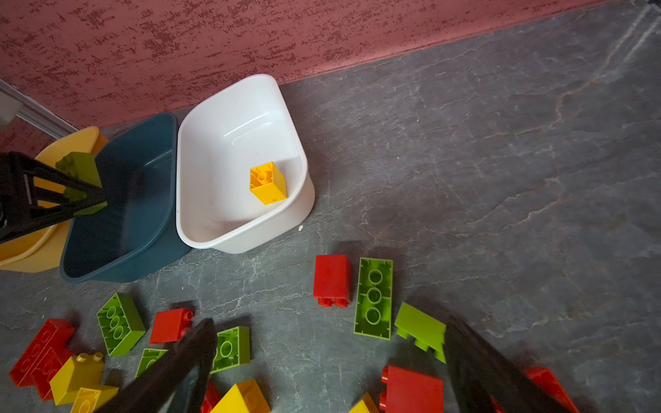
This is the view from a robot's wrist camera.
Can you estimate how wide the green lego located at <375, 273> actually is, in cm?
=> I'd say 3.1 centimetres.
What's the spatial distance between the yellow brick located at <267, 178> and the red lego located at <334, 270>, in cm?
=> About 13.5 centimetres.
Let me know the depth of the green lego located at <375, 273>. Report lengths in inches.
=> It's roughly 8.9 inches from the lens.
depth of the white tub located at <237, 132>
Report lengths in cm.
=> The depth is 40.2 centimetres.
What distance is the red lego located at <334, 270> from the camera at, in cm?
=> Estimated at 22.5 centimetres.
